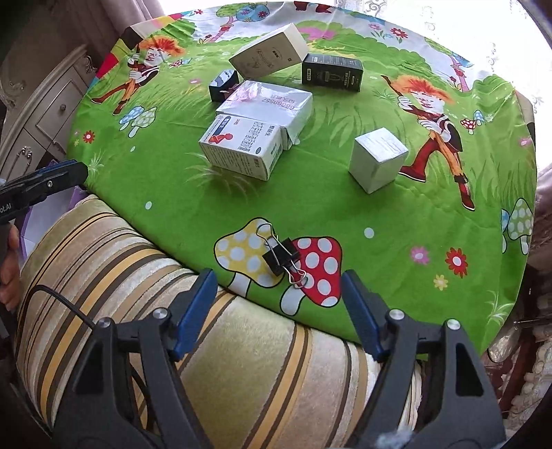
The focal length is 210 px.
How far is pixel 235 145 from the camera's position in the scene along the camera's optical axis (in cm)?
17.4

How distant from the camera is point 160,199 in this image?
0.678 ft

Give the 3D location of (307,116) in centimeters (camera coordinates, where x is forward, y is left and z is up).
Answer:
(22.0, -3.2, 11.0)

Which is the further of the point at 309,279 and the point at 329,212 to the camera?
the point at 329,212

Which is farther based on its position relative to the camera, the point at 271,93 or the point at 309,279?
the point at 271,93

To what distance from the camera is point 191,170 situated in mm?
217

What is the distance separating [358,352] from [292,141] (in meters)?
0.204

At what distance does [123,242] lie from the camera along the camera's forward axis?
0.160m

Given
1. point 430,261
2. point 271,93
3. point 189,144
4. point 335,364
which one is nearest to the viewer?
point 335,364

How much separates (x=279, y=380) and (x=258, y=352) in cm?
2.4

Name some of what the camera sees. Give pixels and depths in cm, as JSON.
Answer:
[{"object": "black binder clip", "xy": [281, 260], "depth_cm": 15.5}, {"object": "grey cube", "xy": [378, 160], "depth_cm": 15.0}, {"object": "beige box", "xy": [269, 57], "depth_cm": 22.4}]

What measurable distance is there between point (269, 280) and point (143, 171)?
0.207 metres

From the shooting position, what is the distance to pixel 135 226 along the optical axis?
199mm

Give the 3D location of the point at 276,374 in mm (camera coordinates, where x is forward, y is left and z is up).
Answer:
(104, 2, -99)

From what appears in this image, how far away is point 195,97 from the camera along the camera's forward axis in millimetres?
274

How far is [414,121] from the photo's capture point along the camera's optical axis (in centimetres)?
22.7

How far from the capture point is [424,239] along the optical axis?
6.59 inches

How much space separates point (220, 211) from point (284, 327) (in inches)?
4.64
